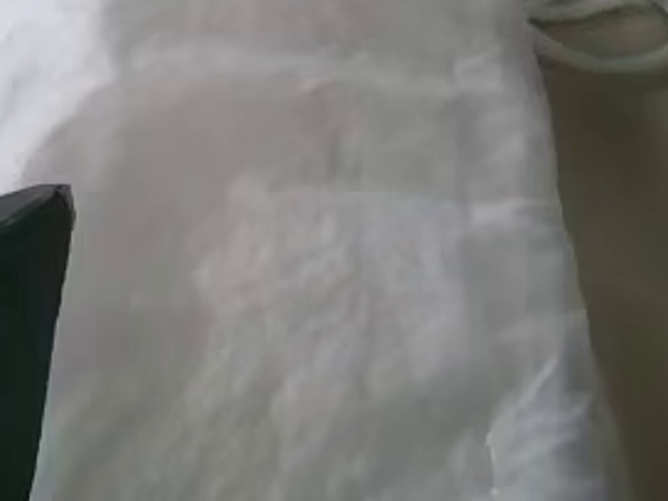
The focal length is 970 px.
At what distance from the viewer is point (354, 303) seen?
0.129m

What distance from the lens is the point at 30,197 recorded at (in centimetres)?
9.1

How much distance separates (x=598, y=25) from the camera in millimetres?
183

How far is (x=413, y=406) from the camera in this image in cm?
12.0

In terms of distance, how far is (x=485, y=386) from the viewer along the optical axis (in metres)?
0.120

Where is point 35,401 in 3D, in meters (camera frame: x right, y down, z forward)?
(-0.027, 0.014, 0.089)

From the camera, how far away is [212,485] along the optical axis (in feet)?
0.378

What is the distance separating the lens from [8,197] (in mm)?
92

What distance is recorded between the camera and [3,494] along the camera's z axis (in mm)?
79

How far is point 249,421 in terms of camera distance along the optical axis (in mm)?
120
